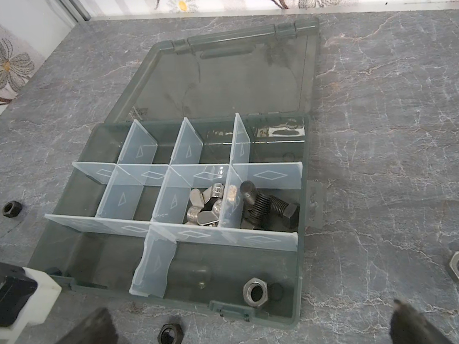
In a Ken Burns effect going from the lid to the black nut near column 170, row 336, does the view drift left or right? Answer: Left.
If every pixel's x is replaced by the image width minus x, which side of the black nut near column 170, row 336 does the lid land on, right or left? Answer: Left.
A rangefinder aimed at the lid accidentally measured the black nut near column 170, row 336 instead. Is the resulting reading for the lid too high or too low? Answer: Too low.
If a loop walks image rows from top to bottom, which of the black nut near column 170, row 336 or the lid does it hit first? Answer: The lid.
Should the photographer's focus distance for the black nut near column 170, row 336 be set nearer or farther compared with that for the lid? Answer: Nearer.
